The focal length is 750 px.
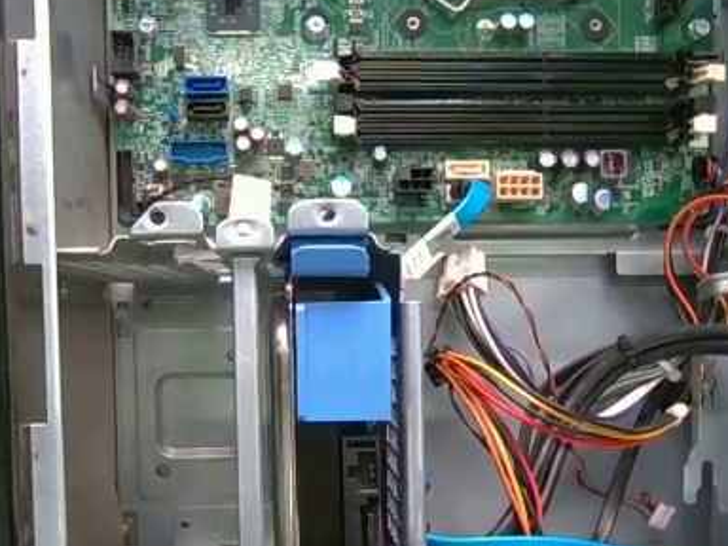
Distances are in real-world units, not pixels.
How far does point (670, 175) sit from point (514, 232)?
6.9 centimetres

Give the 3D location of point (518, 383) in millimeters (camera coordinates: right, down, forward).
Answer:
(52, 38, 254)

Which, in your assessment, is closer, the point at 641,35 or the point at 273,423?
the point at 273,423

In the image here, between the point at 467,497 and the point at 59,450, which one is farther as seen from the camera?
the point at 467,497

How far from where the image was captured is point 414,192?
0.309 meters

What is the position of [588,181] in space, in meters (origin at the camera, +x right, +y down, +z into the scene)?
(0.092, -0.037, 0.317)

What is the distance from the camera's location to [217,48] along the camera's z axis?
0.307 meters

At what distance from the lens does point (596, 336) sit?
12.88 inches

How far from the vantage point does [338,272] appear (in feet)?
0.533

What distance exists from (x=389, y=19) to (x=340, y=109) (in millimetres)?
46

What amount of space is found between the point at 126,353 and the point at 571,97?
212 millimetres

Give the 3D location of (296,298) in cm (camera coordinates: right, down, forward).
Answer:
(-1.5, 0.6, 16.6)

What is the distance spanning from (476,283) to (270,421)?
0.156m

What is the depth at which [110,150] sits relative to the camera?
30.2 centimetres

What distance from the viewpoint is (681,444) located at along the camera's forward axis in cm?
32.3

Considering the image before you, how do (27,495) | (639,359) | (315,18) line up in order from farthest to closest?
(315,18) → (639,359) → (27,495)

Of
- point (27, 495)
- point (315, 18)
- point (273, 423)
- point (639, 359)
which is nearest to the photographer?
point (27, 495)

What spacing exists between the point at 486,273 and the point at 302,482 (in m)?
0.160

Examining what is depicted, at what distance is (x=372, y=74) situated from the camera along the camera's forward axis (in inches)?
12.04

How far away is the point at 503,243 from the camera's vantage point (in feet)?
1.059

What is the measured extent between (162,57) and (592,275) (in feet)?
0.657

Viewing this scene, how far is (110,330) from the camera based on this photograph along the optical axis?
0.307 meters

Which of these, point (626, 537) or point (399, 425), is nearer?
point (399, 425)
